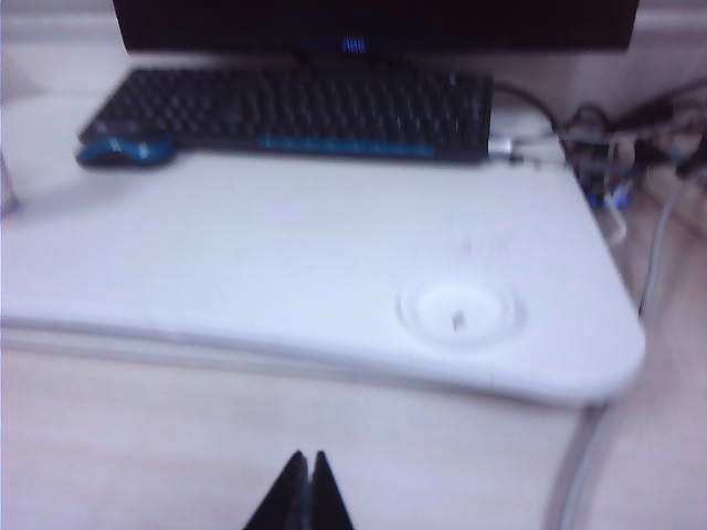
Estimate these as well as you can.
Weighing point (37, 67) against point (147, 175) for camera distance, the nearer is point (147, 175).
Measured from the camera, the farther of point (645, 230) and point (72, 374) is point (645, 230).
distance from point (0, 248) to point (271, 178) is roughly 22.1 centimeters
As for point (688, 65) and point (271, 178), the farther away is point (688, 65).
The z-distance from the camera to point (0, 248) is 37.9 centimeters.
